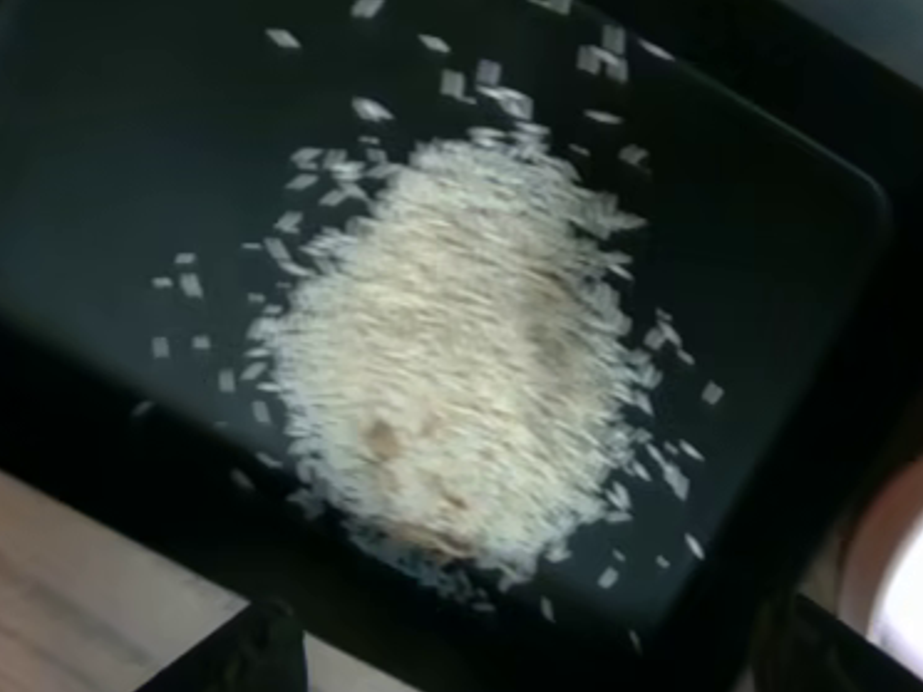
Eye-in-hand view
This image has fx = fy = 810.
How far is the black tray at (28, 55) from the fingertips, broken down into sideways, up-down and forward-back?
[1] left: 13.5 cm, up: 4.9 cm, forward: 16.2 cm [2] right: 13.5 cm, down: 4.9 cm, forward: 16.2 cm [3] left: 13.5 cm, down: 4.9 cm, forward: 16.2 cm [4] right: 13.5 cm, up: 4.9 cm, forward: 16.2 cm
1
